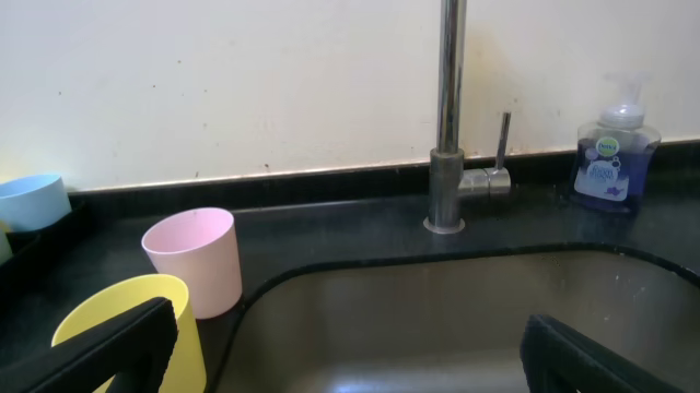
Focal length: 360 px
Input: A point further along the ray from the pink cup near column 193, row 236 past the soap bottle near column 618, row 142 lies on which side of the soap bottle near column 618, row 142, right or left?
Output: right
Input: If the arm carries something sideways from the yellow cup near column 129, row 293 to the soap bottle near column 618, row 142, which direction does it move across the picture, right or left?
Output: right
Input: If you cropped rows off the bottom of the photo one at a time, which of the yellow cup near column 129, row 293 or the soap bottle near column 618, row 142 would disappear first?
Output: the yellow cup
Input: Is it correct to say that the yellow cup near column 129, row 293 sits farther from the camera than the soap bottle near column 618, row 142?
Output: no
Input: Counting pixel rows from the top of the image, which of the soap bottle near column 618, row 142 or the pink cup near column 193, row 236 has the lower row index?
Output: the soap bottle
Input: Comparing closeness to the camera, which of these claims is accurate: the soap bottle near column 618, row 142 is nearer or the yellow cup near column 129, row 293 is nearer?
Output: the yellow cup is nearer
